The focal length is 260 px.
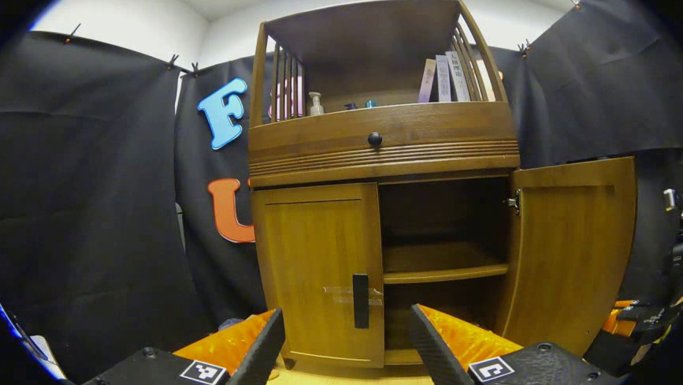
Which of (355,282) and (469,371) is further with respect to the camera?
(355,282)

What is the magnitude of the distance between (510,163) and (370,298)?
40.2 cm

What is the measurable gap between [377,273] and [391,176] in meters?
0.21

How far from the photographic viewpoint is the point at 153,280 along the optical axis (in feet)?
2.48

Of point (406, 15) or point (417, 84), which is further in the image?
point (417, 84)

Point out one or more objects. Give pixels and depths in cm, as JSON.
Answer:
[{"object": "inner shelf", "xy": [444, 263], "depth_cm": 50.9}, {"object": "pump bottle", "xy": [316, 104], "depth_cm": 79.3}, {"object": "double-door shoe cabinet", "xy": [383, 150], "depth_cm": 45.8}]

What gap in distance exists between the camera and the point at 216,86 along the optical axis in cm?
101.9

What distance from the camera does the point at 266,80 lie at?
99.9cm

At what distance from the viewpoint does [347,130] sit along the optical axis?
47.5 cm

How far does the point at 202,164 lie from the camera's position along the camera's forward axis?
1.00 metres

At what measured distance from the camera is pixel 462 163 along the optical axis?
0.42 m

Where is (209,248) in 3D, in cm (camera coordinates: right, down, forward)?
(-58.7, 27.8, 98.4)

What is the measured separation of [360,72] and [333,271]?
30.47 inches

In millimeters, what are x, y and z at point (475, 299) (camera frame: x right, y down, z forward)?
(428, 387, 657)

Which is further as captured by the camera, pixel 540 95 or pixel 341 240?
pixel 540 95

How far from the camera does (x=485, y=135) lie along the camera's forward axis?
40.7 cm

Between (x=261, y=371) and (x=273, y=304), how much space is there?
47.7 cm

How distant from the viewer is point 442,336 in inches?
3.96
